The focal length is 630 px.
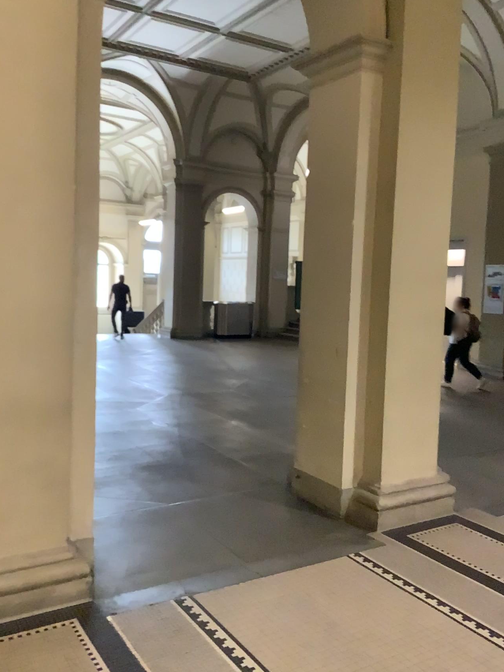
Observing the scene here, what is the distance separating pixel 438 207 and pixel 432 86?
817 mm

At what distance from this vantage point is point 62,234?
3129mm

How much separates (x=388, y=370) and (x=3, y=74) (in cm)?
289

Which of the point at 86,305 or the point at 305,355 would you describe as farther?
the point at 305,355

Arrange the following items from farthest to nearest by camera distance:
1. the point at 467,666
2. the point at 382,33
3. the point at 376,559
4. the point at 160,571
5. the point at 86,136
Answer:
1. the point at 382,33
2. the point at 376,559
3. the point at 160,571
4. the point at 86,136
5. the point at 467,666

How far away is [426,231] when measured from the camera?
430cm

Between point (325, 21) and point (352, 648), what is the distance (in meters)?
3.85

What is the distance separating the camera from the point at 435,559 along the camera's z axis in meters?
3.72

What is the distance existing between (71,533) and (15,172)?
184 centimetres

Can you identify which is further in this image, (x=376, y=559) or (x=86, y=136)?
(x=376, y=559)

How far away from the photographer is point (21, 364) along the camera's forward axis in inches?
118

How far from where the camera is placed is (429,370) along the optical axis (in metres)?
4.40

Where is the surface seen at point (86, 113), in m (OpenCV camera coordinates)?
(-0.84, -1.13, 3.16)

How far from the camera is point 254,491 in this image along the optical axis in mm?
4829

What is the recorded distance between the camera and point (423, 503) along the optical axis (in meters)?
4.43

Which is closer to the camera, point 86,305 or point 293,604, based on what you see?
point 293,604

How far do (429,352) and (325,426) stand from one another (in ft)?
2.99

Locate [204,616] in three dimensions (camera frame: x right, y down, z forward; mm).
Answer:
(-222, 1314, 3006)

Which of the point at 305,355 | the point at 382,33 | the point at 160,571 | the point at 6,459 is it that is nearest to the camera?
the point at 6,459

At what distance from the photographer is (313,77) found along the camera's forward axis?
4453mm

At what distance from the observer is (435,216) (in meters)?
4.36

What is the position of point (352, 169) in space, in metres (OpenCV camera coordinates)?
(0.68, -1.13, 4.23)

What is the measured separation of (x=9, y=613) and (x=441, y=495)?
2.92m
